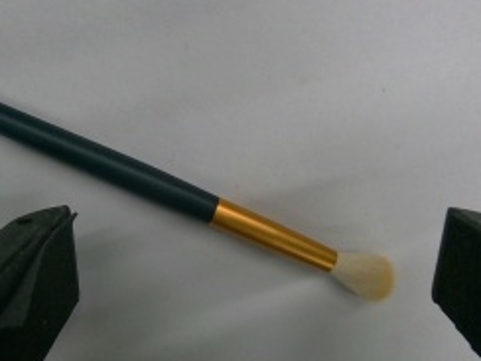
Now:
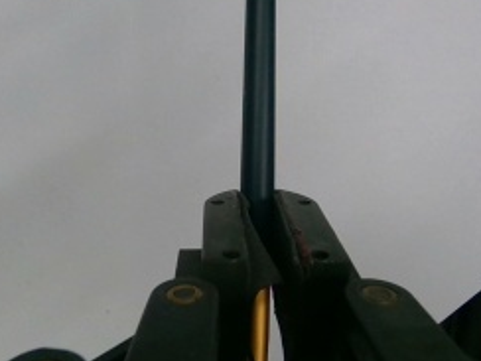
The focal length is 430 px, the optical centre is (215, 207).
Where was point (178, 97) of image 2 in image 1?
out of view
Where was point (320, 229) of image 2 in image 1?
on the gripper
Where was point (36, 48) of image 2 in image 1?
out of view
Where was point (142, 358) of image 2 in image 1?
on the gripper
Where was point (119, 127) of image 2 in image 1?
out of view
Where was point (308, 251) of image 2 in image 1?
on the gripper
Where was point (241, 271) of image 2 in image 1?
on the gripper
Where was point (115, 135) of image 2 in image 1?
out of view
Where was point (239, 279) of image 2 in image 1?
on the gripper
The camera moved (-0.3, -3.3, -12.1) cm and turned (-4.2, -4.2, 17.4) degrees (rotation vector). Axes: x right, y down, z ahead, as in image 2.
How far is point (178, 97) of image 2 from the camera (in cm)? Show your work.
Same point in image 1: out of view, so can't triangulate
Depth by eye ≈ 22.4 cm
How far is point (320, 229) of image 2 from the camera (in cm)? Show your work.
Same point in image 1: it moves with the camera, so can't triangulate
Depth by eye ≈ 8.9 cm
